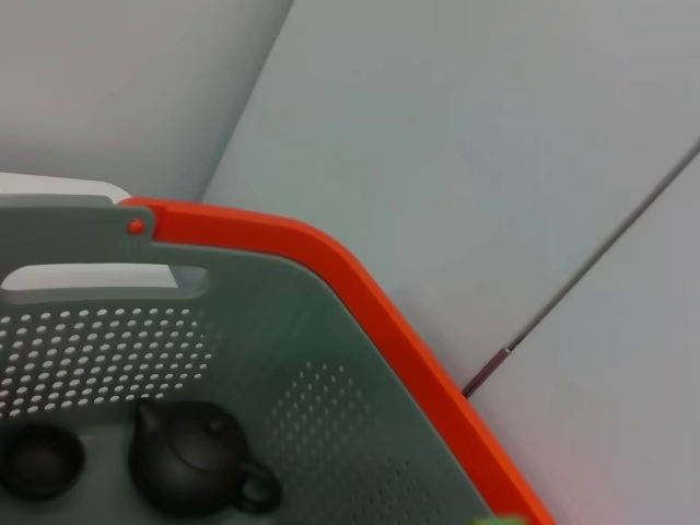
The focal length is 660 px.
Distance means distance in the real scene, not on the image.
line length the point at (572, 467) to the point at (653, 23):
10.6 inches
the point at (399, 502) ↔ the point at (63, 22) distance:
18.4 inches
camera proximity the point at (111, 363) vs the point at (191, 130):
The point at (111, 363)
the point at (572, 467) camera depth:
16.3 inches
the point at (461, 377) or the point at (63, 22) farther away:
The point at (63, 22)
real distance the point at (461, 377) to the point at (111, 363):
9.3 inches
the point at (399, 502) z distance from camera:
15.2 inches
